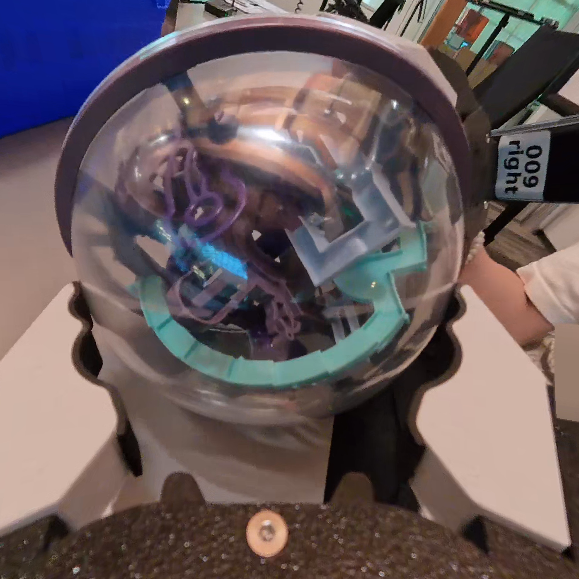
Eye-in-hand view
**Seen from the camera, which is farther off, the spot at pixel (539, 446) or the spot at pixel (461, 151)?**
The spot at pixel (461, 151)

**depth of the spot at pixel (572, 214)**
3411 millimeters

**How far off is the spot at pixel (476, 180) from the spot at pixel (572, 214)?**
4156 millimeters

**Depth to the spot at pixel (458, 122), please.**
105 millimeters

**Estimate how far from the lens the spot at pixel (542, 422) is.**
74 millimeters

**ok so the spot at pixel (293, 185) and the spot at pixel (476, 180), which one is further away from the camera in this shot**
The spot at pixel (476, 180)

**Distance of the spot at pixel (539, 446) relative to the spot at pixel (293, 185)?**
84 millimeters

